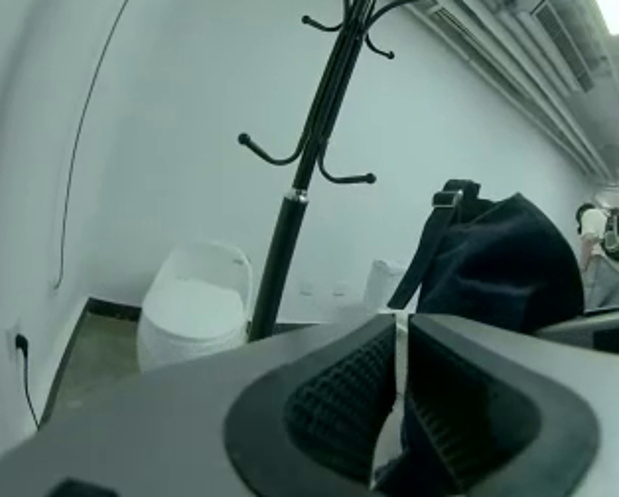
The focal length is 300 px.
Who is nearer to the camera, the coat stand at (328, 123) or point (304, 265)? Reply in plain English.
Answer: In this photo, of the coat stand at (328, 123) and point (304, 265), the one closer to the camera is the coat stand at (328, 123).
Please estimate how far the coat stand at (328, 123) lies from point (304, 265). Reply in plain English.
Answer: Straight-line distance, the coat stand at (328, 123) to point (304, 265): 5.0 ft.
Check if point (491, 117) is closer to camera than point (213, 8).
Answer: no
